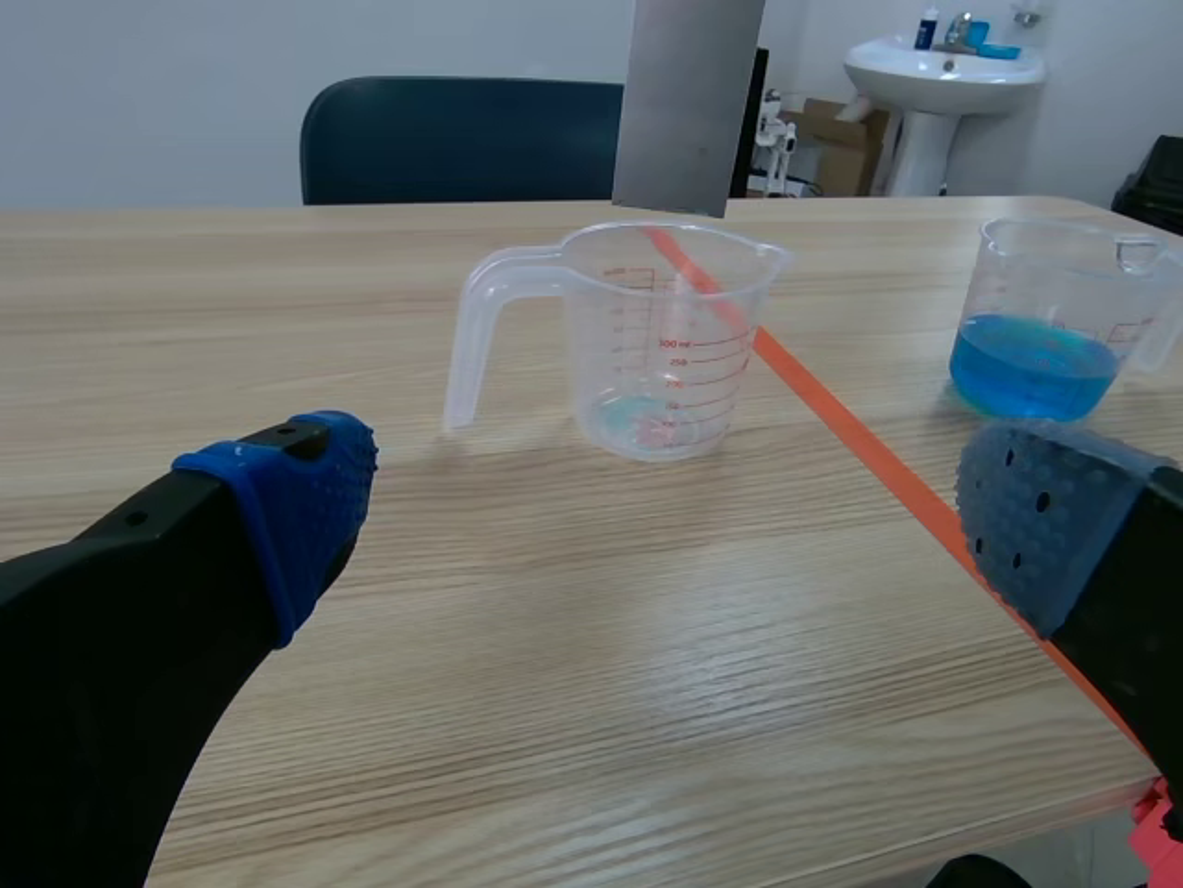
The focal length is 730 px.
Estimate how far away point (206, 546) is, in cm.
7.8
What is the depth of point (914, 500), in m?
0.324
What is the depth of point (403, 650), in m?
0.241
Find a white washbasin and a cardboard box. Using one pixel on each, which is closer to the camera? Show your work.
White washbasin: at (910, 78), depth ≈ 213.5 cm
Cardboard box: at (853, 147), depth ≈ 247.7 cm
Depths: 213.5 < 247.7
Closer: white washbasin
